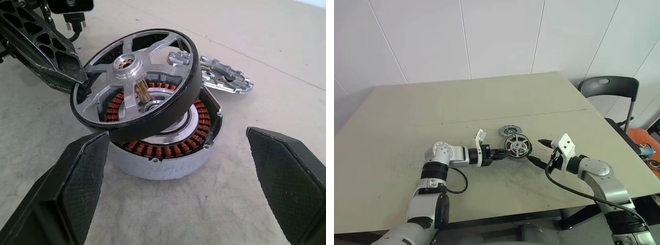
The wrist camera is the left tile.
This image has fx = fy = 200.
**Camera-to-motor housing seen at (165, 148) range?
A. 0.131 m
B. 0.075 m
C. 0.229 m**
A

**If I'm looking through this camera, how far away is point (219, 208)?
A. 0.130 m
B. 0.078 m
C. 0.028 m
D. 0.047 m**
A

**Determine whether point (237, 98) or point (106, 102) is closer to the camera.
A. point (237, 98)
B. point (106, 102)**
B

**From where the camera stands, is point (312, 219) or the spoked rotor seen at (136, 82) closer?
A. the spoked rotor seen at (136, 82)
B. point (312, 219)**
B

